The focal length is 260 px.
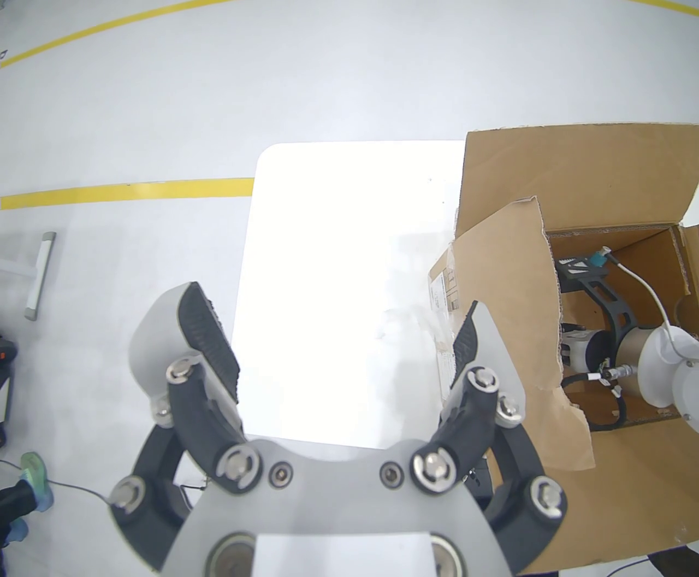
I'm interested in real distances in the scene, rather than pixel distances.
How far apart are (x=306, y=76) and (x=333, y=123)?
0.348m

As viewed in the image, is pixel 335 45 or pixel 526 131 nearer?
pixel 526 131

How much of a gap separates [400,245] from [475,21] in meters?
1.732

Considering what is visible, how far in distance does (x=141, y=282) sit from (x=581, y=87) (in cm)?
236.3

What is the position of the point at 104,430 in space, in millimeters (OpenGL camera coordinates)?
(-1059, -629, -1097)

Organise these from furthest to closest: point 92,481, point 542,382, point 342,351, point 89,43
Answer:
point 89,43, point 92,481, point 342,351, point 542,382

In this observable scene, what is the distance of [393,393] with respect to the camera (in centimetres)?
45.1

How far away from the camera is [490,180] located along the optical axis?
283mm

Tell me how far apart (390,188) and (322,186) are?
13.7 cm

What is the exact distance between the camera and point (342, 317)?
0.483 meters

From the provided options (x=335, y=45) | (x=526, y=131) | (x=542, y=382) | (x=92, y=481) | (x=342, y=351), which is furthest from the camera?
(x=335, y=45)

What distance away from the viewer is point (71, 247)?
1.284m

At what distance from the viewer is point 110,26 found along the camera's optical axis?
162.1 centimetres

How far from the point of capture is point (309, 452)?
440mm

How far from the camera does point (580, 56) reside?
120.9 cm

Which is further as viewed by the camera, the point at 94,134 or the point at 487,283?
the point at 94,134

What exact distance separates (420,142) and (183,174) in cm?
125.9

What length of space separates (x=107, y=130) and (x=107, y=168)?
0.891 ft

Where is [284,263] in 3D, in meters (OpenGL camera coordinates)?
(-0.108, 0.053, -0.512)

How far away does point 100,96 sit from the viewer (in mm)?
1472

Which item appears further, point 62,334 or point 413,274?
point 62,334

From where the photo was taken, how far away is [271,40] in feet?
4.603

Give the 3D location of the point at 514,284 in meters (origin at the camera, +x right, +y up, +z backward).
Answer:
(0.162, 0.006, -0.236)
